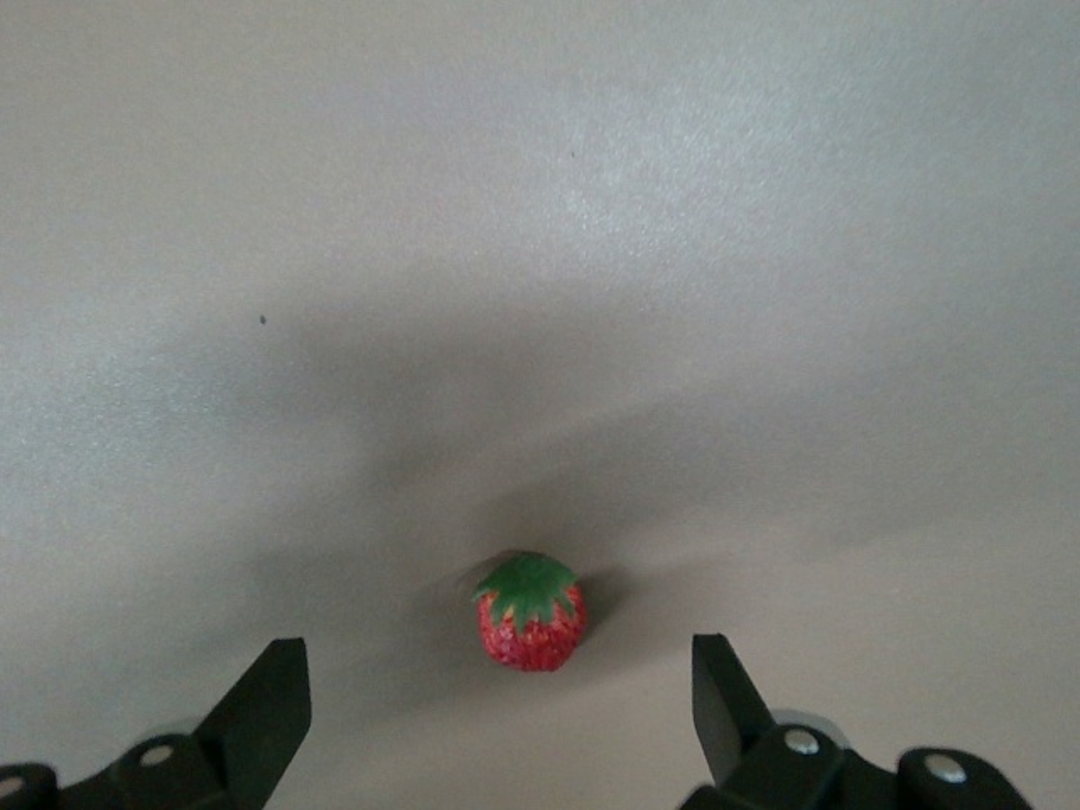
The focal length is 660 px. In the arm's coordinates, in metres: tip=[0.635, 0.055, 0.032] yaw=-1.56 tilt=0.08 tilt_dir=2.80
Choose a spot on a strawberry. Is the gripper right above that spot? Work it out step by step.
Strawberry: at (530, 608)
Where the gripper would land: (507, 605)
Error right in the image: about 0.006 m
Error up in the image: about 0.000 m
Image right, in the arm's axes = (cos(yaw), sin(yaw)) = (cos(-1.56), sin(-1.56)) = (0.011, -1.000)
Image up, in the arm's axes = (-sin(yaw), cos(yaw)) = (1.000, 0.011)
Move = error right * image right + error up * image up = 0.006 * (0.011, -1.000) + 0.000 * (1.000, 0.011) = (0.000, -0.006) m
Target = tip + move = (0.635, 0.055) + (0.000, -0.006) = (0.635, 0.049) m
Distance to move = sqrt(0.000^2 + (-0.006)^2) = 0.006 m
Lined up (within 0.02 m)? 0.006 < 0.02, so yes
